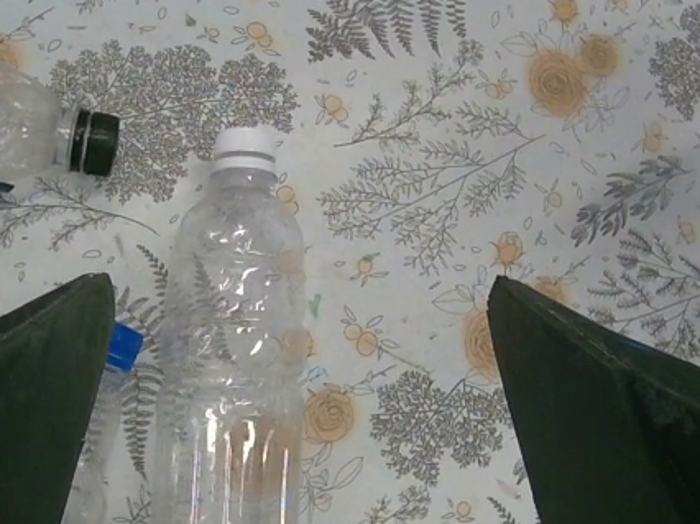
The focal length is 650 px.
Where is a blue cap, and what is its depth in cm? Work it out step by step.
Location: (125, 344)
Edges: (116, 365), (131, 329)
Apparent span = √((131 - 116)² + (365 - 329)²) = 39 px
Physical span ≈ 1.7 cm
Distance from the camera = focal length × physical span / apparent span = 650 × 1.7 / 39 = 28.3 cm
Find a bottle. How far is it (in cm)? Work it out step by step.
Location: (224, 519)
Edges: (160, 363), (301, 370)
Apparent span = √((301 - 160)² + (370 - 363)²) = 141 px
Physical span ≈ 7.1 cm
Distance from the camera = focal length × physical span / apparent span = 650 × 7.1 / 141 = 32.7 cm
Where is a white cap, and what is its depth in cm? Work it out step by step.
Location: (242, 147)
Edges: (214, 149), (275, 149)
Apparent span = 275 - 214 = 61 px
Physical span ≈ 2.9 cm
Distance from the camera = focal length × physical span / apparent span = 650 × 2.9 / 61 = 30.9 cm
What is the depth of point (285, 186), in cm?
35.2
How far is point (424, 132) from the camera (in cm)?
38.0
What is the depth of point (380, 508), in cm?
33.0
